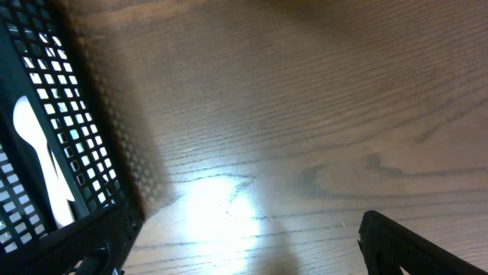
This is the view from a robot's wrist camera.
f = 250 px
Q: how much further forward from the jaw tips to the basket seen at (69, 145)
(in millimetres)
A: around 103 millimetres
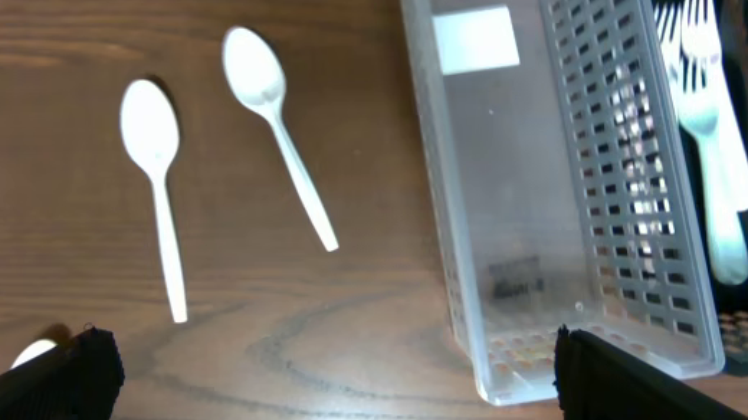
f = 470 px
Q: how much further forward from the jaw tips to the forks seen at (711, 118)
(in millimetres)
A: around 245 millimetres
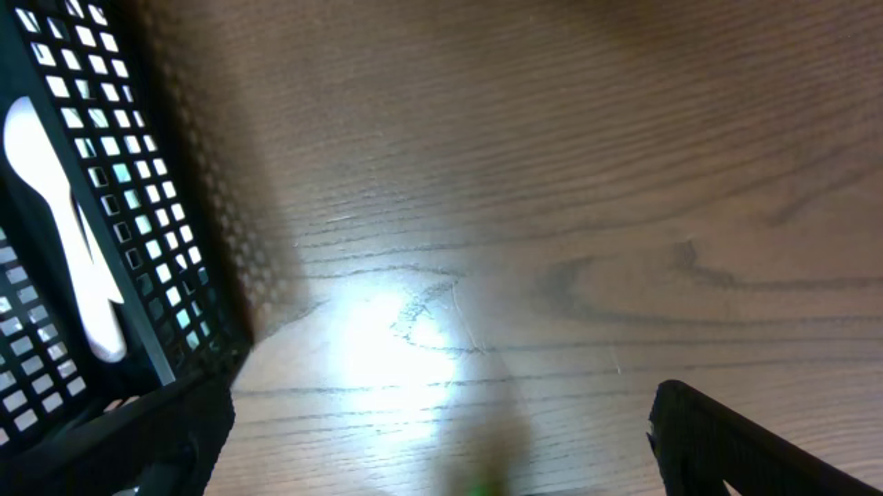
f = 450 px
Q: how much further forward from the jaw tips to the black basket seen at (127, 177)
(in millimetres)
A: around 121 millimetres
